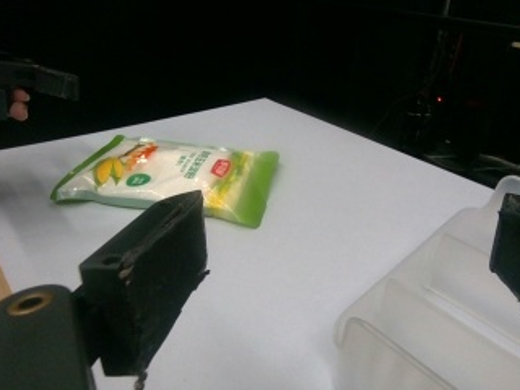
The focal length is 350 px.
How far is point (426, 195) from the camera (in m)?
0.462
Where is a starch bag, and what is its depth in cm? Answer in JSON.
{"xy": [142, 169], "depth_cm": 40.4}
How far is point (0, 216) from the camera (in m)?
0.355
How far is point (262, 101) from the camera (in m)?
0.745
